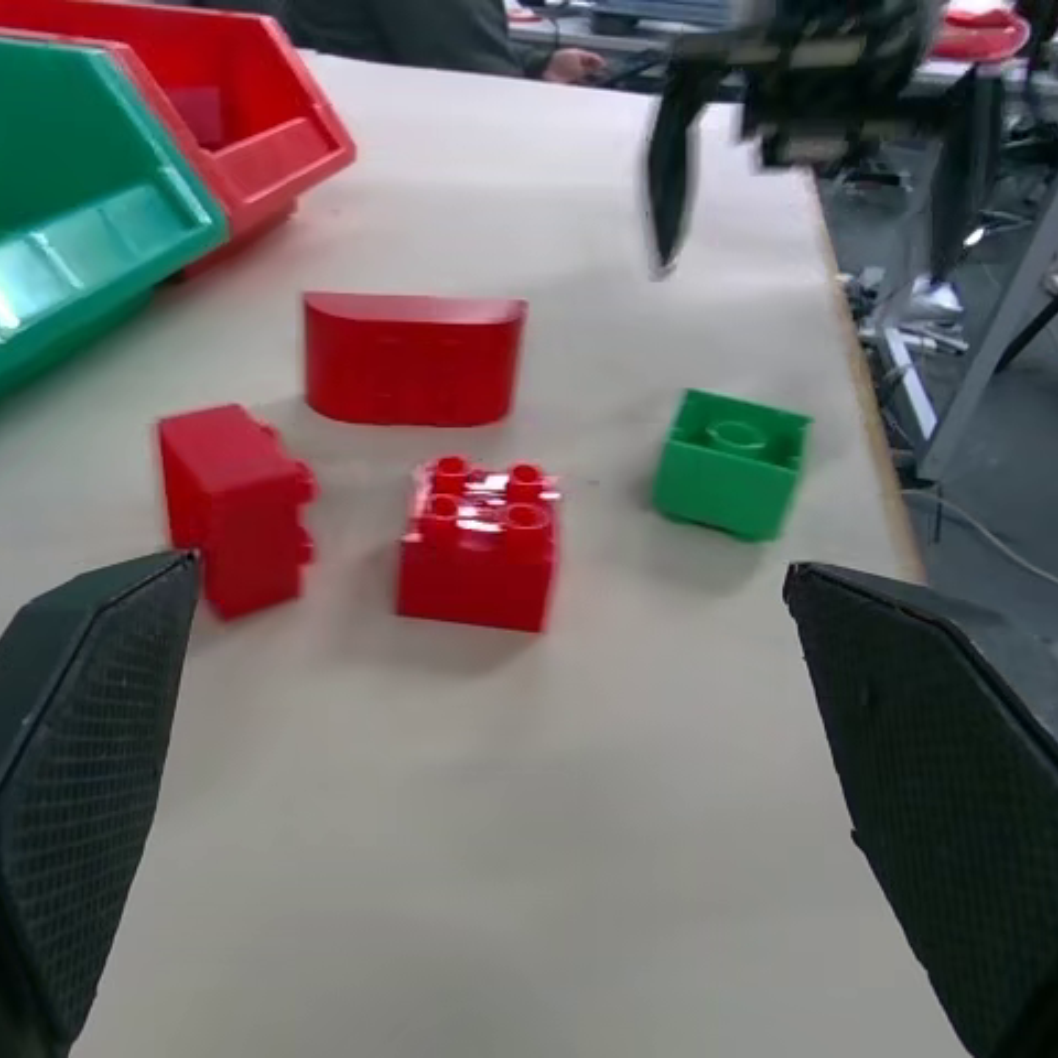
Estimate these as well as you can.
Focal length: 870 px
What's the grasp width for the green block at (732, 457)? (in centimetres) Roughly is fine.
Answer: 3 centimetres
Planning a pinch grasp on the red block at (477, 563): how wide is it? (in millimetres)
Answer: 30 millimetres
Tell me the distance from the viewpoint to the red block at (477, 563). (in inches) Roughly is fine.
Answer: 7 inches
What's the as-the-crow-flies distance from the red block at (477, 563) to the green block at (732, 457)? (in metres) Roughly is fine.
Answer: 0.07 metres
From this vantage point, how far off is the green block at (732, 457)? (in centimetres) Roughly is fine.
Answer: 20 centimetres
